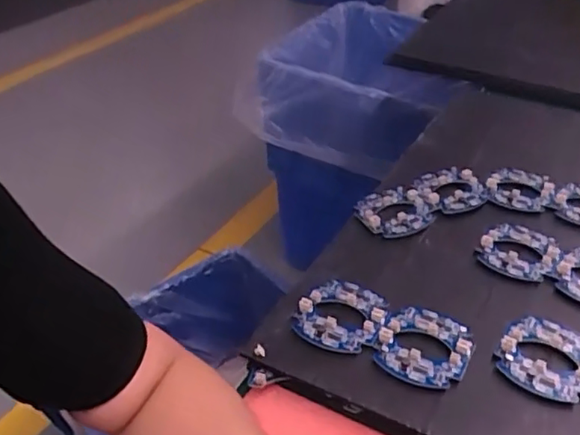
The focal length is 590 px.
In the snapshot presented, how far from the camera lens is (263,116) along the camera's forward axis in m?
1.245

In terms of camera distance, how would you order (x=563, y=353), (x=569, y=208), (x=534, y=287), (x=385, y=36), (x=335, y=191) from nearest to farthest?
(x=563, y=353) < (x=534, y=287) < (x=569, y=208) < (x=335, y=191) < (x=385, y=36)

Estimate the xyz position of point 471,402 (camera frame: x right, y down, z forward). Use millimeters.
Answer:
(119, 121, 379)

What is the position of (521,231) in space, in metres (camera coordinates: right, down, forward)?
(0.201, 0.012, 0.499)

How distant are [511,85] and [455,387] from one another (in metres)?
0.495

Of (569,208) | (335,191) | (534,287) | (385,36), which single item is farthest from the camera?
(385,36)

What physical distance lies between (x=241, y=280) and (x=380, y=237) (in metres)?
0.702

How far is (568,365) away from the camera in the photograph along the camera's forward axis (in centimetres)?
38.9

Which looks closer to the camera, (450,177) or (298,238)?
(450,177)

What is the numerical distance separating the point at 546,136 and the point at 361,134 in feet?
1.581

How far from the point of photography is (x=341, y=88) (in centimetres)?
112.8

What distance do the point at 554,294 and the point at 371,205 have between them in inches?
7.06

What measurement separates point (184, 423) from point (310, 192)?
3.492ft

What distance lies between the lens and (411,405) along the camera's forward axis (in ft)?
1.230

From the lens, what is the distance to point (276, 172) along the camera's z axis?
1.511 metres

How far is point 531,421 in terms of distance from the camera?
1.192 ft

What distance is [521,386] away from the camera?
381 millimetres

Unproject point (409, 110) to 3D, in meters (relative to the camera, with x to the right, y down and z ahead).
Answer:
(0.223, -0.201, 1.091)

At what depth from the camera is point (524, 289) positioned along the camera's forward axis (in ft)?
1.500

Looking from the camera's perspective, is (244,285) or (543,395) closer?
(543,395)

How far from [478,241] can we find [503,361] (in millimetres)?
127

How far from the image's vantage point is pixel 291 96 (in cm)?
118.1

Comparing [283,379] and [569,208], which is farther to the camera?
[569,208]
